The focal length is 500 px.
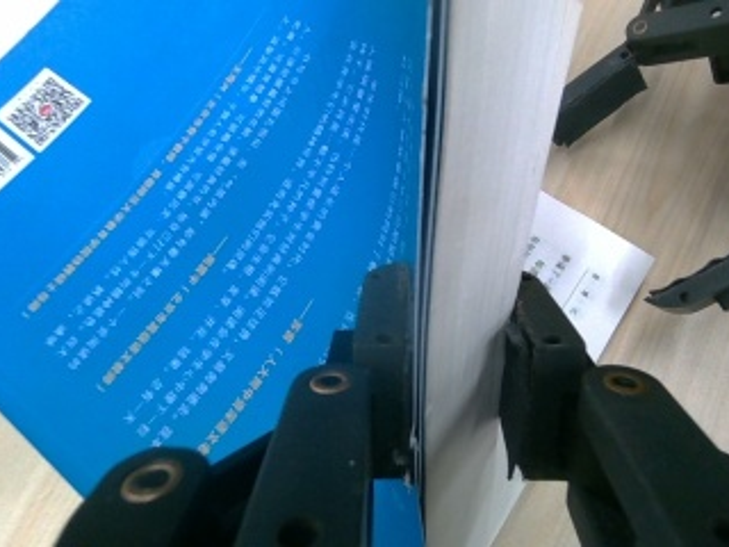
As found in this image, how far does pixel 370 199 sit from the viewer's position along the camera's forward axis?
19.7 cm

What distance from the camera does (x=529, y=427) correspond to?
2.94 inches

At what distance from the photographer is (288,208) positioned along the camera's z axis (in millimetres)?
199

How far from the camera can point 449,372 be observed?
82 millimetres

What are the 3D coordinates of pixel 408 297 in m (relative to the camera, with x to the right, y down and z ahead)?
(0.009, 0.005, 0.094)

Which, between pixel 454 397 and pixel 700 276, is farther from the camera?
pixel 700 276

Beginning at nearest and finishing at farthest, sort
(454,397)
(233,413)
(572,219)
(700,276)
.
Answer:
1. (454,397)
2. (700,276)
3. (233,413)
4. (572,219)

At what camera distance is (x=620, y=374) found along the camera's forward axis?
2.69 inches

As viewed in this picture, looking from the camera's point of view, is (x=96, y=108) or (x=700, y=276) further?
(x=96, y=108)

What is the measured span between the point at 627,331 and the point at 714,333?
3.5cm

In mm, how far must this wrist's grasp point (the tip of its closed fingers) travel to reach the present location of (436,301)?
38

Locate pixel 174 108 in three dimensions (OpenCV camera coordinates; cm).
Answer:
(-8.0, -7.0, 21.5)

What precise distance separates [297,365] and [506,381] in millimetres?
109

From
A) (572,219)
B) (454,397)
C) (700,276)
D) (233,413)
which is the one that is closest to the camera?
(454,397)

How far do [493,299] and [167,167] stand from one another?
170 millimetres

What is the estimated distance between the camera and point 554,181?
0.21m

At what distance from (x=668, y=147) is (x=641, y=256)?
0.182 feet

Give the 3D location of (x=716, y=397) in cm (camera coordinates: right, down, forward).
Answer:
(13.5, 4.8, 17.9)

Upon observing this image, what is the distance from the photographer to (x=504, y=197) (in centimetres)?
7.0

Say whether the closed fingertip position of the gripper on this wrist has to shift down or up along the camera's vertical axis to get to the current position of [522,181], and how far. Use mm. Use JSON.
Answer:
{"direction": "up", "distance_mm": 21}

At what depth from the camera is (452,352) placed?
0.08 metres

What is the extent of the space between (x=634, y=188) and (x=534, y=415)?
0.17 meters

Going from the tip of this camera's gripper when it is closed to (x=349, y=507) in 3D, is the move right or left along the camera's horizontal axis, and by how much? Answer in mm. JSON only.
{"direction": "left", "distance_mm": 19}

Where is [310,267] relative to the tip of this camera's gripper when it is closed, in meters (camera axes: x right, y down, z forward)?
(-0.038, -0.010, 0.080)

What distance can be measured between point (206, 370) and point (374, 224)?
0.272ft

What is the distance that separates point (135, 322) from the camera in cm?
19.0

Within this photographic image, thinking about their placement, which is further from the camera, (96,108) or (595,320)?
(96,108)
